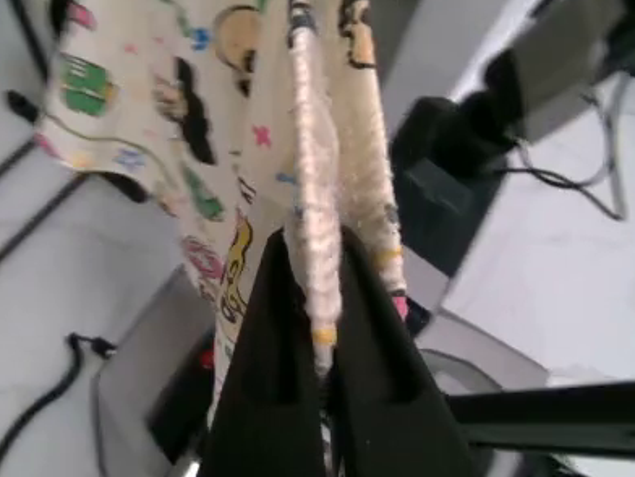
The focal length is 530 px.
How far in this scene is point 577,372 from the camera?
115.0 centimetres

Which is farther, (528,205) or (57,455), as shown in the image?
(528,205)

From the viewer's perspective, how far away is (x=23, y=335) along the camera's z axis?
94.1cm

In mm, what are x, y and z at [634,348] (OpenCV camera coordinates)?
(704, 246, 1233)

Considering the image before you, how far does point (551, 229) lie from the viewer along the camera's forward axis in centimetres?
129.6

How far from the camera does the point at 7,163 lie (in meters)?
1.076

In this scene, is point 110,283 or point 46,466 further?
point 110,283

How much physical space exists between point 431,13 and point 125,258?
0.731m

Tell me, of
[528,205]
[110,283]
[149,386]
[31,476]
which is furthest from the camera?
[528,205]

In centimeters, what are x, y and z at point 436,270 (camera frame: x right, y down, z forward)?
(13.2, 3.6, 60.6)

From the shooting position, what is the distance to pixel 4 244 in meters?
1.008

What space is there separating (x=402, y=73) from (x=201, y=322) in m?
0.589

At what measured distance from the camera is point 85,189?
109.7cm

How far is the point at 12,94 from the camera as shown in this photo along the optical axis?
112.3cm

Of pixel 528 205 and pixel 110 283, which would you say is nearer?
pixel 110 283

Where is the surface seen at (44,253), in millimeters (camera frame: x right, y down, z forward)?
(-558, 31, 1018)

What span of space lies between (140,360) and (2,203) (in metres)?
0.576

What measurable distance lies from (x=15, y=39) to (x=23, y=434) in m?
0.941

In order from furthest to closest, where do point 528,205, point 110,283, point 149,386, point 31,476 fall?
point 528,205, point 110,283, point 31,476, point 149,386

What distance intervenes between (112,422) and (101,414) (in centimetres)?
2.1

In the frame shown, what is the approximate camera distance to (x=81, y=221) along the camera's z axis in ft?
3.496

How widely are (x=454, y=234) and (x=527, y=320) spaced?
2.059ft

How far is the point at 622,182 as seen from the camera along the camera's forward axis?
4.864 ft
